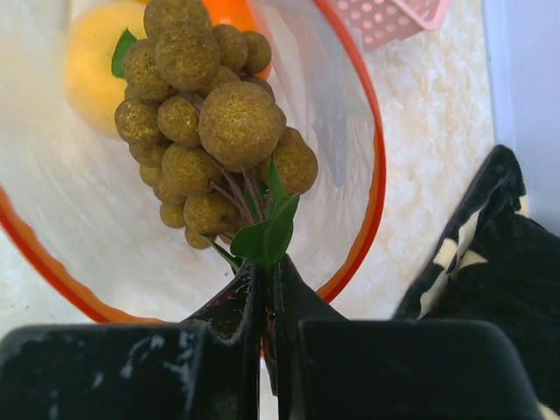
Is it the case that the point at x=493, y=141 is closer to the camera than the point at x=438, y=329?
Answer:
Nope
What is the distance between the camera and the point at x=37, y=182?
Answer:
9.6 inches
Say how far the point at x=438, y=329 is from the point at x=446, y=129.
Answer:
17.4 inches
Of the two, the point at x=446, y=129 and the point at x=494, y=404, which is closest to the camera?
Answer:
The point at x=494, y=404
